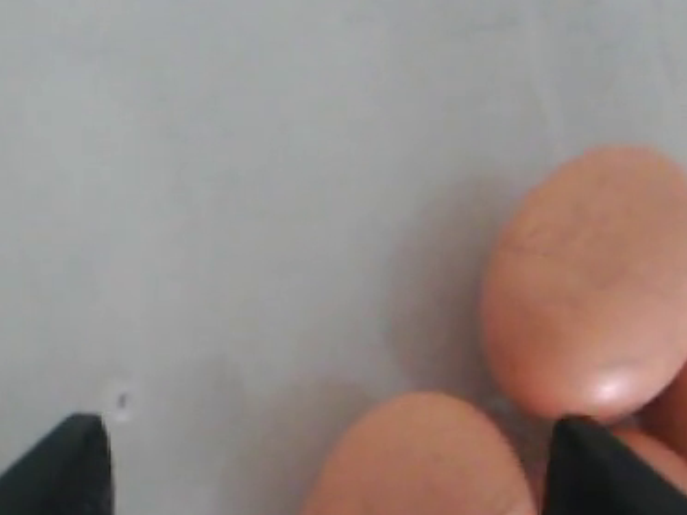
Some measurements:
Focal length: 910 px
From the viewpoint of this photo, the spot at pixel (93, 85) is 18 cm away.
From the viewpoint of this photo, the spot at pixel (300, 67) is 19 cm away.
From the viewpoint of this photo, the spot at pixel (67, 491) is 9 cm away.
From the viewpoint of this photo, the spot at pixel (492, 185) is 21 cm away.
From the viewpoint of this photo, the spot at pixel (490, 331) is 17 cm away.
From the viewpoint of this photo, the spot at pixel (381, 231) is 20 cm away.
